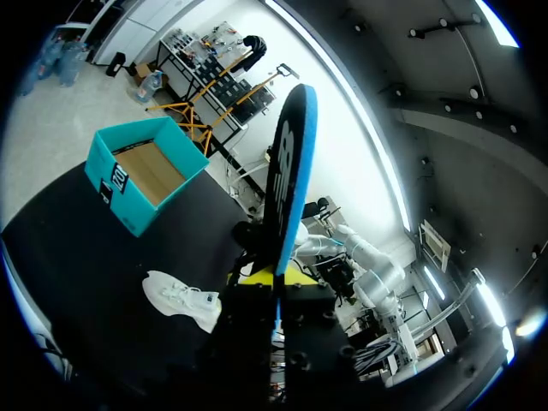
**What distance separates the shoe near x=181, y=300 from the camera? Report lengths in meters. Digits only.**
0.33

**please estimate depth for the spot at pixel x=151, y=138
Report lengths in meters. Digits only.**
0.61

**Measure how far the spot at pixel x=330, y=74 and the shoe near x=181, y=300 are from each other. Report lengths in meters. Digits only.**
3.70

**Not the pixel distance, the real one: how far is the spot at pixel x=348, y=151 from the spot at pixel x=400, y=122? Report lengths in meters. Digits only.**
1.30

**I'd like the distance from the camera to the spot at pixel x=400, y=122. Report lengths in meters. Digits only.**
2.74

